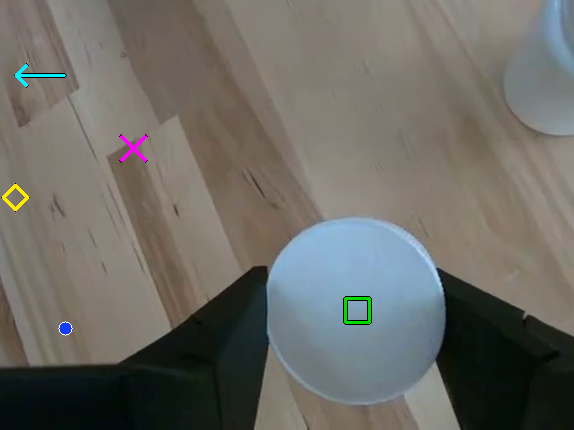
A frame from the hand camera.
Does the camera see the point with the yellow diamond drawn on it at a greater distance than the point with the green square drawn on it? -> yes
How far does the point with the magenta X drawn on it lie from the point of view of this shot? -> 19.4 cm
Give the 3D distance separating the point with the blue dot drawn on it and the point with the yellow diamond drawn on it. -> 7.6 cm
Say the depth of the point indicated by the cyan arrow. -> 21.9 cm
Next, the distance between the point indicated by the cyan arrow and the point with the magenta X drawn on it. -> 8.7 cm
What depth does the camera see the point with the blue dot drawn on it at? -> 20.4 cm
